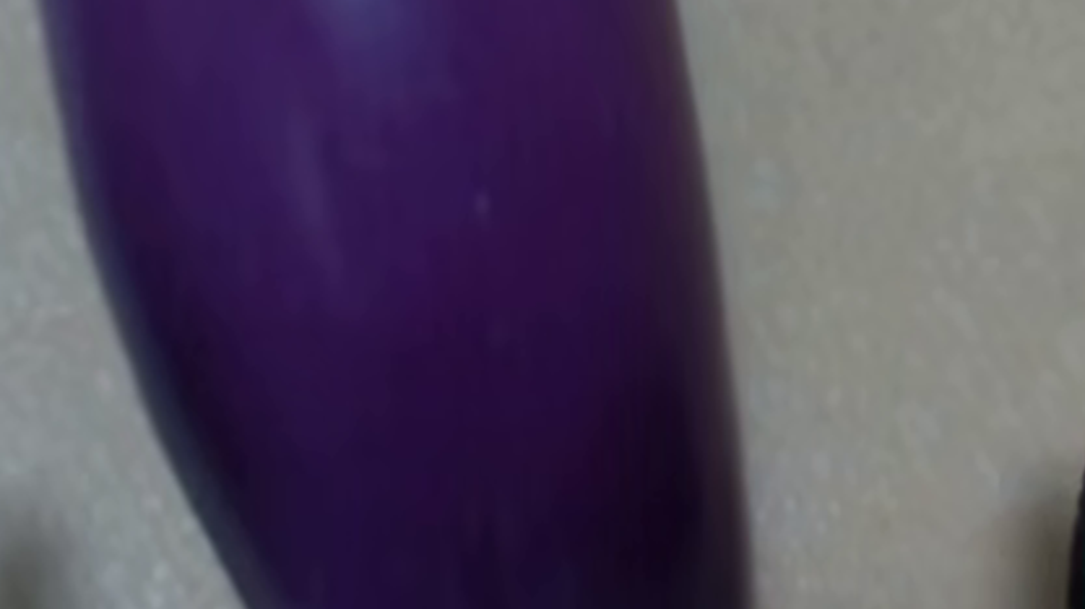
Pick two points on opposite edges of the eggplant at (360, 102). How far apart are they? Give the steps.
True size ≈ 4.7 cm
Opposite edges: (70, 152), (681, 48)
Apparent size = √((681 - 70)² + (152 - 48)²) = 620 px
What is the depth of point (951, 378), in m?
0.15
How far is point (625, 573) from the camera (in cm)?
11.4
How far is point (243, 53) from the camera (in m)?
0.11
